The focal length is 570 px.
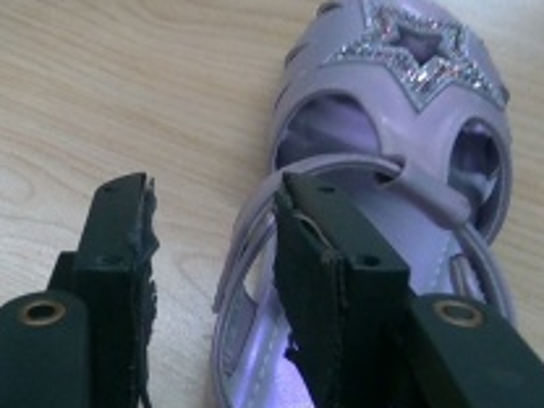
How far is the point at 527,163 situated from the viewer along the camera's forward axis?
21.2 centimetres

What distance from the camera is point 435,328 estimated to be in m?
0.071

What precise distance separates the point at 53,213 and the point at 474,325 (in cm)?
13.9

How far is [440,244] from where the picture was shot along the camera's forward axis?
5.06 inches

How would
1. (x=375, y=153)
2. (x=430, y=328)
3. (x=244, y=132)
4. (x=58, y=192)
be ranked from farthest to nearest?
(x=244, y=132)
(x=58, y=192)
(x=375, y=153)
(x=430, y=328)

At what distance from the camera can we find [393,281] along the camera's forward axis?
3.01 inches

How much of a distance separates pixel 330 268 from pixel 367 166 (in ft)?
0.151

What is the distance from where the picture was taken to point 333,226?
0.086m

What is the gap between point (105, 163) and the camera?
0.616ft

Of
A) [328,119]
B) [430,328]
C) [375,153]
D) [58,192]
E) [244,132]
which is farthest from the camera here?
[244,132]

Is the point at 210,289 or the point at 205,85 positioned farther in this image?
the point at 205,85

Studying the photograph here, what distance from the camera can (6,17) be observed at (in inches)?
8.51

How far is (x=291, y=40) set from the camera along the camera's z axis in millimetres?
229

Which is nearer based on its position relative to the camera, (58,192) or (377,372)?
(377,372)

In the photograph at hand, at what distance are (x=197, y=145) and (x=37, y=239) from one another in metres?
0.063

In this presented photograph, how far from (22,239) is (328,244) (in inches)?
4.79

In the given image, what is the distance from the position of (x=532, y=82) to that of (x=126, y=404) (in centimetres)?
20.8

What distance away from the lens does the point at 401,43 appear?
0.163m

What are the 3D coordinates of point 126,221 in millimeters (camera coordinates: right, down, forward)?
(-22, 3, 86)

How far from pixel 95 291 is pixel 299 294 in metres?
0.032

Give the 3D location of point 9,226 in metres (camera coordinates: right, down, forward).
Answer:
(-0.084, 0.007, 0.171)

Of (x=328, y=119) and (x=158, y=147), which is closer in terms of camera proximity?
(x=328, y=119)

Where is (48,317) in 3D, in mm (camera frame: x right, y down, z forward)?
(-27, 14, 66)
